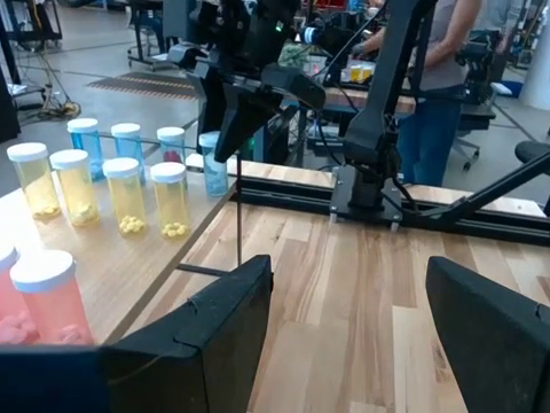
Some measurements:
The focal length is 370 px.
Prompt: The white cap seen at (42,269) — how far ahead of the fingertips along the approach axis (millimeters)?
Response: 66 mm

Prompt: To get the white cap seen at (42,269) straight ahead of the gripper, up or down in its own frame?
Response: Down

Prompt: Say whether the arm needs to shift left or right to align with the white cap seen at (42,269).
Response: Left

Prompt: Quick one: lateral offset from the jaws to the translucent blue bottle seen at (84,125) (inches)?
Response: 9.8 in to the left

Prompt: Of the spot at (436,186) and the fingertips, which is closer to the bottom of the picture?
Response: The fingertips

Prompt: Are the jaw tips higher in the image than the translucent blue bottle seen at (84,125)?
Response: No

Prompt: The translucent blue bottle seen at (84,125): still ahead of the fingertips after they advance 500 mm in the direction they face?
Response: No

